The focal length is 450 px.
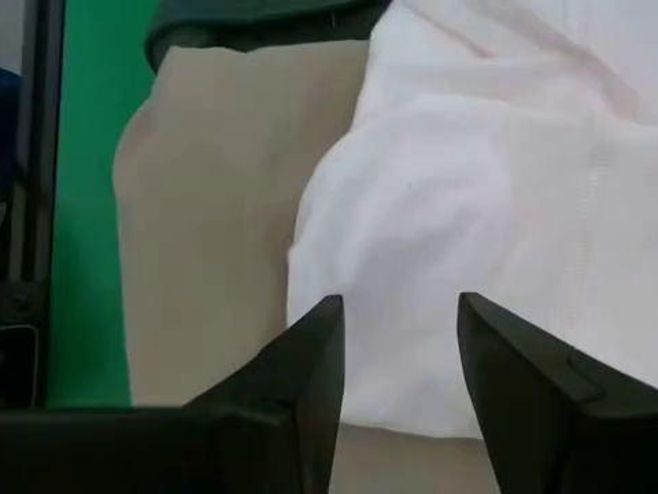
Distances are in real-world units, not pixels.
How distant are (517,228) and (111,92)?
0.679 feet

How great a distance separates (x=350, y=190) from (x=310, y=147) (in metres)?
0.038

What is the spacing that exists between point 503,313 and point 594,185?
67mm

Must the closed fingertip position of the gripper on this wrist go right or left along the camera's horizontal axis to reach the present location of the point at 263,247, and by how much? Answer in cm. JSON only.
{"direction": "left", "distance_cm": 4.1}

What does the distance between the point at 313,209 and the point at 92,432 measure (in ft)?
0.345

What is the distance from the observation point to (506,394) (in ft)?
0.253

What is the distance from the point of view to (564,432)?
0.060 metres

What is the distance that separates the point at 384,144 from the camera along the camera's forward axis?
13.7 cm

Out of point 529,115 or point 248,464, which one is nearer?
point 248,464

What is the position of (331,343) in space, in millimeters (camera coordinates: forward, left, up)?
(86, -1, -19)

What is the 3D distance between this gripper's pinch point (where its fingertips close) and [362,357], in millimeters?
29

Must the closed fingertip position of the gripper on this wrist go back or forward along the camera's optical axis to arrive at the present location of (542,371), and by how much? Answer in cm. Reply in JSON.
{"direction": "back", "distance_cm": 4.0}

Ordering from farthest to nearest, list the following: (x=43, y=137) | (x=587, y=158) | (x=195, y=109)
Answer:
(x=43, y=137), (x=195, y=109), (x=587, y=158)

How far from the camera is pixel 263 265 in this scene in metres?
0.169

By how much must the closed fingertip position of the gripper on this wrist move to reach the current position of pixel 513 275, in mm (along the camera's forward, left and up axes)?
(24, -39, 10)

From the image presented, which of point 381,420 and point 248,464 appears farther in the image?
point 381,420

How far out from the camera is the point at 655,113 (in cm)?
14.1

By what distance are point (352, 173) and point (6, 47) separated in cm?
21.7

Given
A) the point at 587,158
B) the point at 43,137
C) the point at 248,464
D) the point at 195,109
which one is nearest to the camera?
the point at 248,464

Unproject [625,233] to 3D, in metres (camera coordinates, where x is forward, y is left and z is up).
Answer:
(0.131, -0.092, 0.004)

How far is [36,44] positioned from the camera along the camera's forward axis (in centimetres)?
23.6

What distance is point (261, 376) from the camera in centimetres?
6.8

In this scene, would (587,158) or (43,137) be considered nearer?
(587,158)

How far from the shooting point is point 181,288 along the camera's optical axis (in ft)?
0.580

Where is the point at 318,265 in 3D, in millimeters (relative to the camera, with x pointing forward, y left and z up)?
(133, 3, -6)

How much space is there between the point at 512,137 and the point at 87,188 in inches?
7.87

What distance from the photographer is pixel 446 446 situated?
15.3 centimetres
